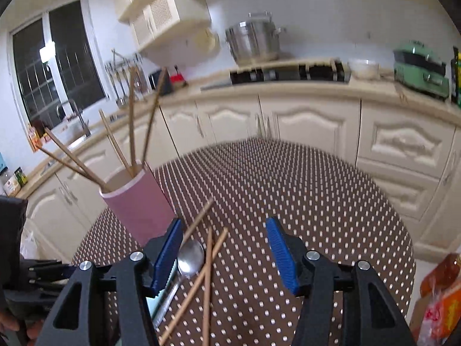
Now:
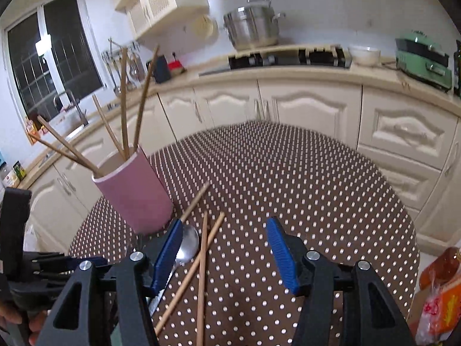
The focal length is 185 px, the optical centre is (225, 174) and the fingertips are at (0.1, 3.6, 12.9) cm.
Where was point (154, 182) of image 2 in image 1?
[159, 196]
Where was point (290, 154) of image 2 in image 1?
[290, 171]
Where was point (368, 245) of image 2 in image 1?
[364, 257]
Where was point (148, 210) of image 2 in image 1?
[153, 224]
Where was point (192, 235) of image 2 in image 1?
[197, 250]
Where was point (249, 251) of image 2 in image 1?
[252, 265]
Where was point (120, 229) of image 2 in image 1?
[125, 242]
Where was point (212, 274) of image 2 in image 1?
[217, 286]
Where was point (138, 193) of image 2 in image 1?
[145, 209]
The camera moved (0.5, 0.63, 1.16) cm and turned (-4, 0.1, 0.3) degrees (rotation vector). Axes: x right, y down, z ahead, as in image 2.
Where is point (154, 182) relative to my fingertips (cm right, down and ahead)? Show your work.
Same point in image 1: (159, 196)
Lens distortion: small
With the camera's turn undone = (159, 196) rotated by (4, -0.1, -0.3) degrees = (159, 183)
Disparity in x = 159 - 154 = 5 px, too small to triangulate
Estimated depth ~ 22.9 cm
Right of the camera ~ -9.2 cm
Down from the camera ~ 1.0 cm
Offset = (right, down, depth) - fingertips = (-9.2, 1.0, 22.9) - (0.1, 3.6, 12.9) = (-9.3, -2.6, 10.0) cm
Between the fingers? no
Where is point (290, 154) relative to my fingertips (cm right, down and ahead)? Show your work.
Same point in image 1: (290, 171)
Lens distortion: small
With the camera's turn undone = (290, 171) rotated by (4, -0.1, -0.3) degrees = (290, 158)
Disparity in y = 158 - 154 = 4 px, too small to triangulate
Estimated depth ~ 30.0 cm
Right of the camera ~ 11.1 cm
Down from the camera ~ -3.5 cm
Offset = (right, down, depth) - fingertips = (11.1, -3.5, 30.0) - (0.1, 3.6, 12.9) = (11.0, -7.1, 17.1) cm
Between the fingers? no
